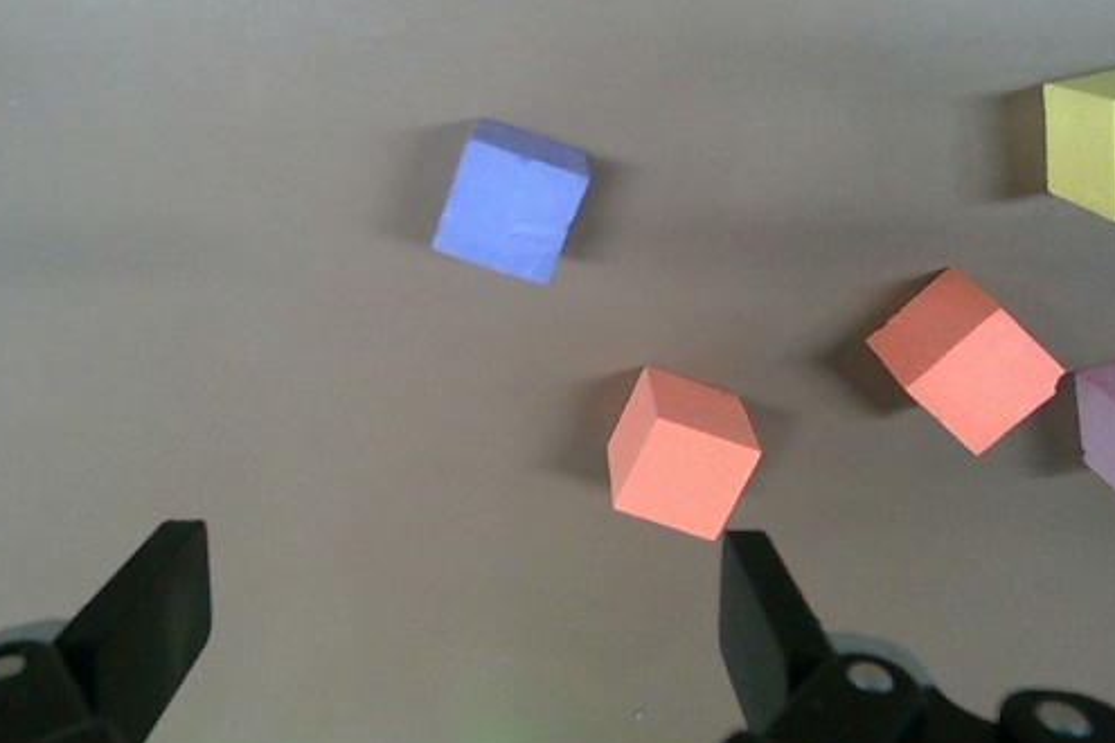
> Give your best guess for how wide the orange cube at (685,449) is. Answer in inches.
3.1 inches
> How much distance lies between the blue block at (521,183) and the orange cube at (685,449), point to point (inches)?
6.5 inches
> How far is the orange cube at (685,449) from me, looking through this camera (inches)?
17.8 inches
